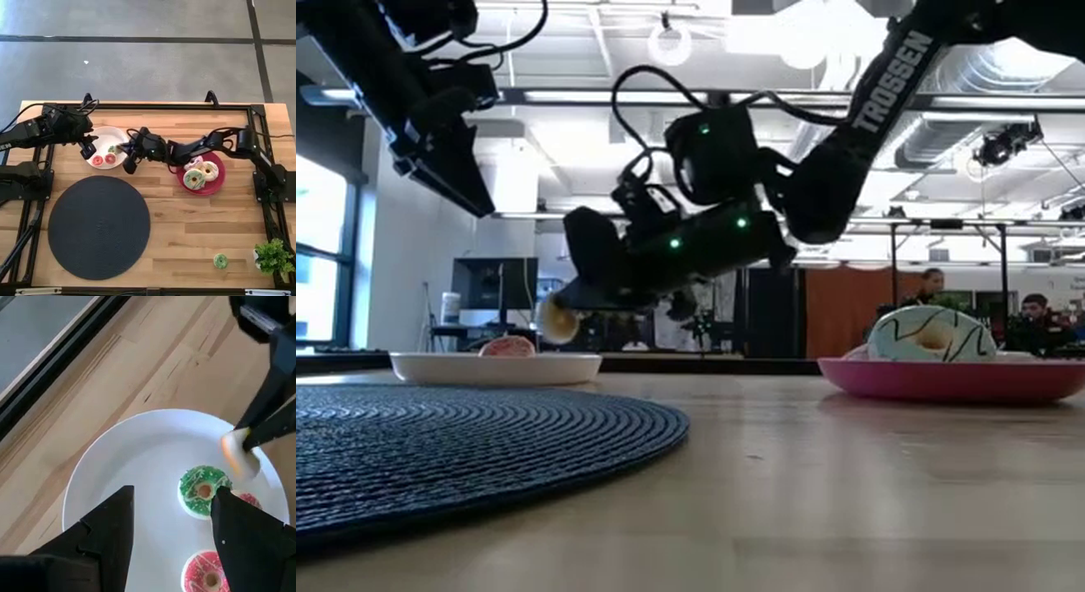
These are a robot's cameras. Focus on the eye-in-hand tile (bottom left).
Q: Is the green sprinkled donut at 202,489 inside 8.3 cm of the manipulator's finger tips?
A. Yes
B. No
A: B
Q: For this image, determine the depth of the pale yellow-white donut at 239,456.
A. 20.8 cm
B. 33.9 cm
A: A
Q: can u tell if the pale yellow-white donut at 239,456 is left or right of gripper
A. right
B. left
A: A
